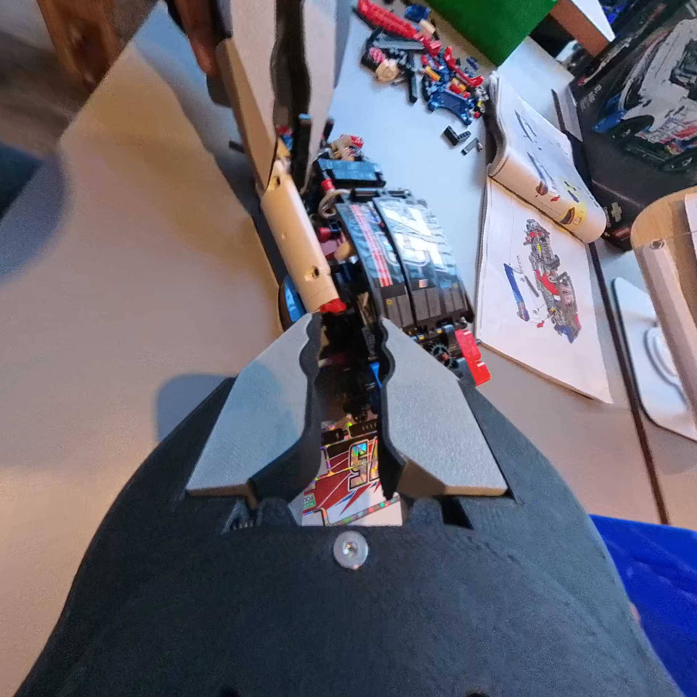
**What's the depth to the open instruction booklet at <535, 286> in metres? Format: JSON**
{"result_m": 0.346}

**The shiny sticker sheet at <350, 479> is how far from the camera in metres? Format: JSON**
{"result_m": 0.189}

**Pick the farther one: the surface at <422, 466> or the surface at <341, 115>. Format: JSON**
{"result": "surface at <341, 115>"}

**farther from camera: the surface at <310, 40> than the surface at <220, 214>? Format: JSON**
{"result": false}

